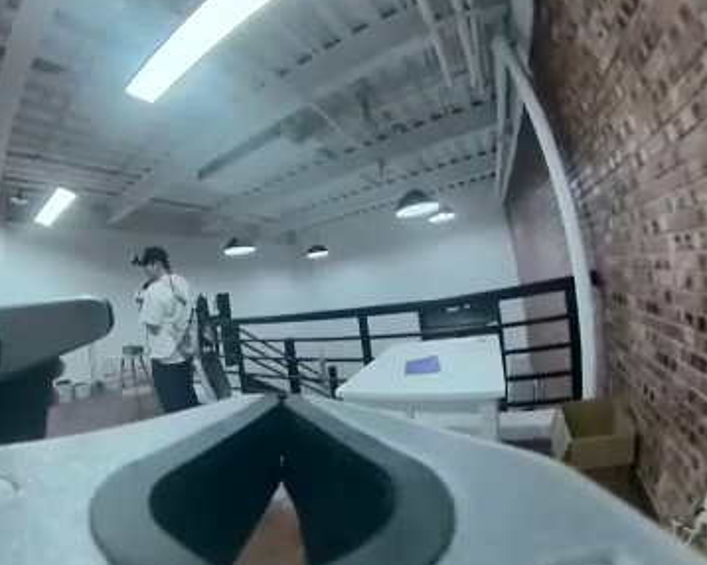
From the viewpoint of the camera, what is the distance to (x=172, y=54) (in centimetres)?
100.5

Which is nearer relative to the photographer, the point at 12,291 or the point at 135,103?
the point at 135,103

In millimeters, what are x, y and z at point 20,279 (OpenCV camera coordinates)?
(-4249, 95, 2424)

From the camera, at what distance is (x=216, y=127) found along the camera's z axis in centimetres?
245.1

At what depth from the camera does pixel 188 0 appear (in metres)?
1.14

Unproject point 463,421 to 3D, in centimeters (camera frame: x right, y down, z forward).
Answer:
(77.6, 95.9, 202.3)

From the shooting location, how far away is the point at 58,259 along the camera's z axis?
2929 mm

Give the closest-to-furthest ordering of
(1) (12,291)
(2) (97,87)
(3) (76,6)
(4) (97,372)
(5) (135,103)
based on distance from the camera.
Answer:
1. (3) (76,6)
2. (2) (97,87)
3. (5) (135,103)
4. (1) (12,291)
5. (4) (97,372)

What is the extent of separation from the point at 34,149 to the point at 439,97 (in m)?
4.40

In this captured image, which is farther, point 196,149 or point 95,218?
point 95,218

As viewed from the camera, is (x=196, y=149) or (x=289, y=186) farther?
(x=289, y=186)

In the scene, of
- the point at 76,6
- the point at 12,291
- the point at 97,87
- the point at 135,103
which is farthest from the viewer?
the point at 12,291

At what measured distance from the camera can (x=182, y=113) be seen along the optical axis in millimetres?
2223

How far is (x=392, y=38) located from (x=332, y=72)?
0.49 meters

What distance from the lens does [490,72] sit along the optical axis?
238.2 centimetres

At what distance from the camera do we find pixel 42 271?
270.8cm

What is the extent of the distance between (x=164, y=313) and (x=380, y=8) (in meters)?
2.63

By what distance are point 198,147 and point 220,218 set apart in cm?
259.4

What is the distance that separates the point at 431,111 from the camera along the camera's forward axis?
3246 millimetres

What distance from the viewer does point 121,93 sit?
5.476 ft

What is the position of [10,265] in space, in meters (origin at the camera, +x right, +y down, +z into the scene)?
(-4.328, -0.084, 2.301)

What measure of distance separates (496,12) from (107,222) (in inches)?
210.23

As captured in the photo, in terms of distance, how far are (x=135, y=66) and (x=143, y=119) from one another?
74.5 cm
